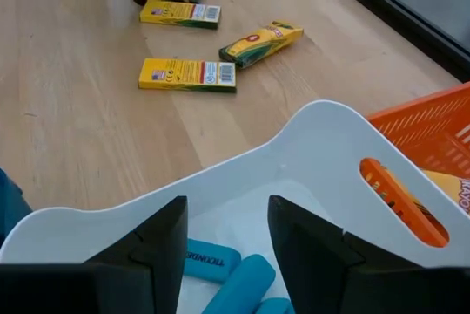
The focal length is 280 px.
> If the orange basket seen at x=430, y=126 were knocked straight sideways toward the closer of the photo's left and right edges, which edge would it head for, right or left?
Right.
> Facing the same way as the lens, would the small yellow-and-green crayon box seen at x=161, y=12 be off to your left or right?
Left.
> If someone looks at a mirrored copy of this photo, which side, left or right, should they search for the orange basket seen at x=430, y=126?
Left.
